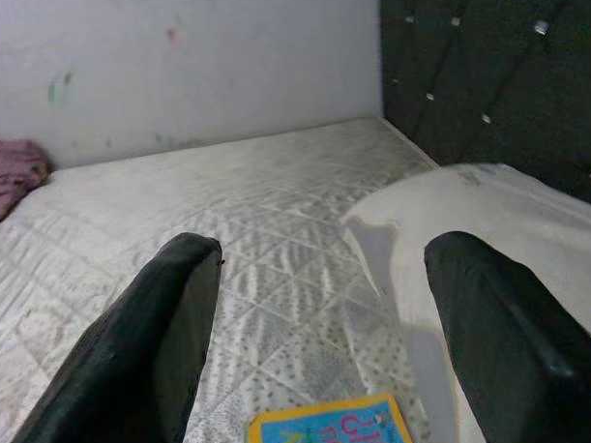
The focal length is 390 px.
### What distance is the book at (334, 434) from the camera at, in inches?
18.5

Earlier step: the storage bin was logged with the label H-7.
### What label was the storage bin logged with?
The storage bin was logged with the label H-7.

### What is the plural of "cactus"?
The plural of "cactus" is "cacti" or "cactuses".

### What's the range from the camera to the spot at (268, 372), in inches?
22.0

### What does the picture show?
Two dark gripper fingers reach over a pale quilted surface with a blue and yellow item at the bottom, a pillow-like white object on the right, and a marked wall behind.

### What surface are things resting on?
A pale quilted mattress-like surface

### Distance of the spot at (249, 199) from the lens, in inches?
40.6

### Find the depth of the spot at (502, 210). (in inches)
20.4

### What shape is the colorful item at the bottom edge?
Flat and rectangular

